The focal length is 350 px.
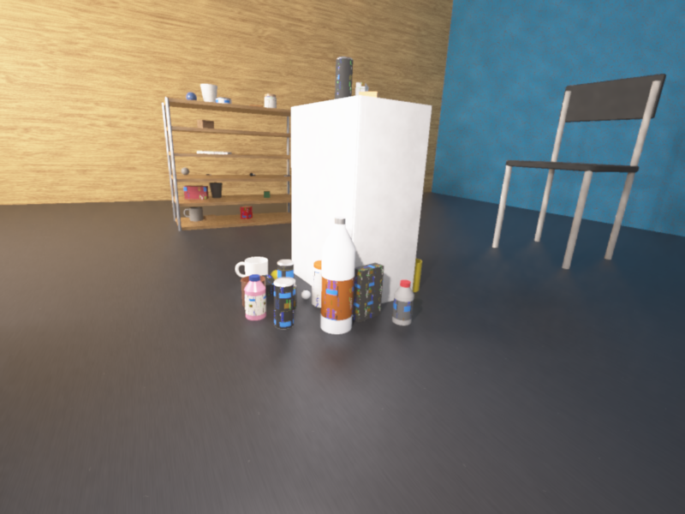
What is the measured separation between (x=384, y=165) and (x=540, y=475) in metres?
0.780

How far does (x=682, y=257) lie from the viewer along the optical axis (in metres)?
1.858

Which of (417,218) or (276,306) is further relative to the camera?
(417,218)

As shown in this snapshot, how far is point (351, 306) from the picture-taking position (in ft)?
3.102

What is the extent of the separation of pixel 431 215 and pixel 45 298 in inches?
95.32

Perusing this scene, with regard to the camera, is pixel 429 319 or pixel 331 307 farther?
pixel 429 319

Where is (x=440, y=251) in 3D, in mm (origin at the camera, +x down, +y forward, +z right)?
(-29, 1779, 502)

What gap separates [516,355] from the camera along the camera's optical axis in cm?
87.8

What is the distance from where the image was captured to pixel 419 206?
1.118m

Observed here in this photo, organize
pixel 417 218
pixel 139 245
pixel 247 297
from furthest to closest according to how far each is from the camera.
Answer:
pixel 139 245
pixel 417 218
pixel 247 297

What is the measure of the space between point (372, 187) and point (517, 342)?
0.582 m

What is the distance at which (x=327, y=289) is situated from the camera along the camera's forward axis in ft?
2.997

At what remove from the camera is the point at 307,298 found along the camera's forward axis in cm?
114.1

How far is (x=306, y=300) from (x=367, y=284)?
0.824 feet

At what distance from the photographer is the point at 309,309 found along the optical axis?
1.078m

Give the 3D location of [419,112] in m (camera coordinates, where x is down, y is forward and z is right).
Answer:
(-0.421, 1.015, 0.224)

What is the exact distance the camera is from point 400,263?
114.1 centimetres
